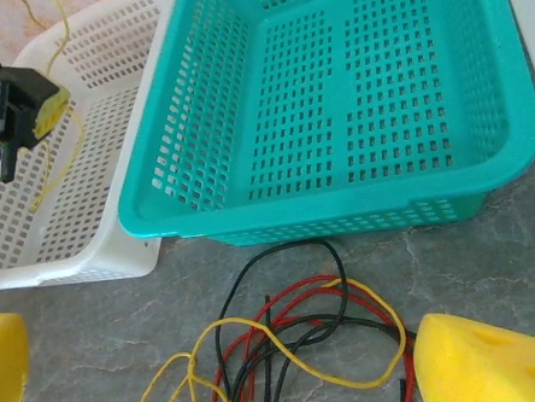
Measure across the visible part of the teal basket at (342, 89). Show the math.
Real span ≈ 26.7 cm
Edge pixels: (156, 74), (517, 35)
Apparent span = √((517 − 156)² + (74 − 35)²) = 363 px
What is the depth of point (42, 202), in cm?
56.8
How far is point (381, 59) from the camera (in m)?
0.422
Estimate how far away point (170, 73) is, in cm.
41.3
